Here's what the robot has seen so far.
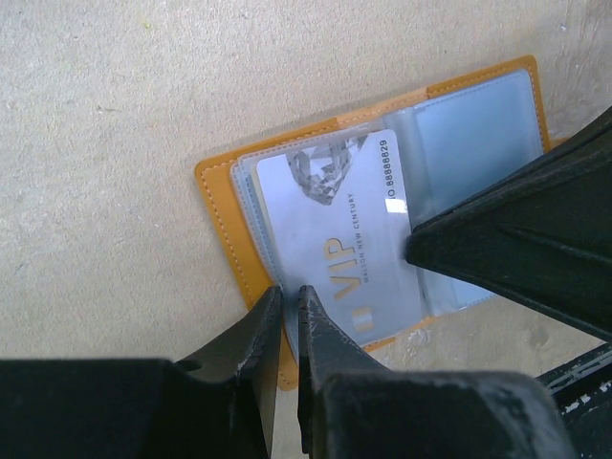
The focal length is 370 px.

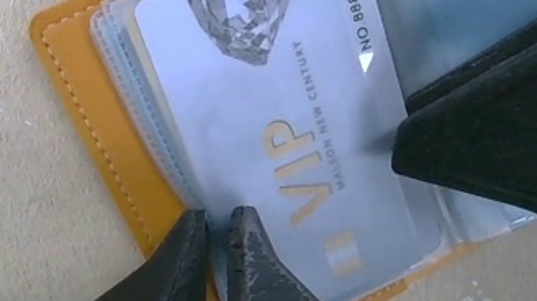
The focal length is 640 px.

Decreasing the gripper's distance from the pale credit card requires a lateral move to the right.
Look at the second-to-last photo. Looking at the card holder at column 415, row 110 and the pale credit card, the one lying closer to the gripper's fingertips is the pale credit card.
